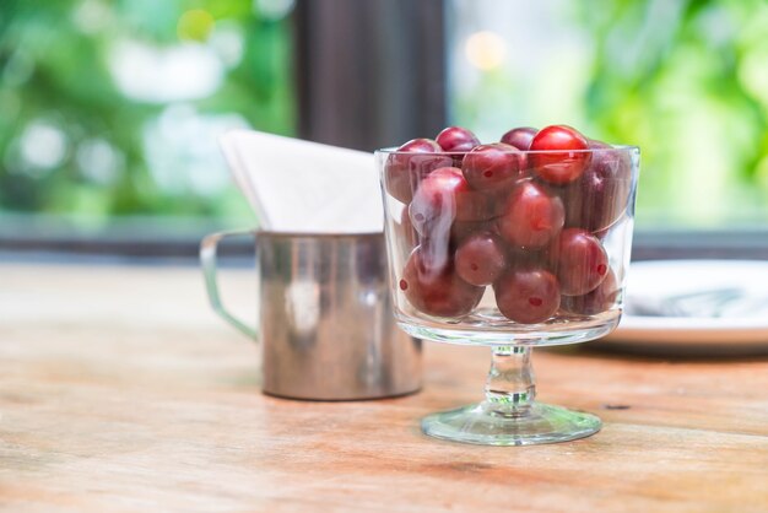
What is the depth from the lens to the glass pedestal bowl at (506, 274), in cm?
69.5
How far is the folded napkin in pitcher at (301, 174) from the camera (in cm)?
81.1
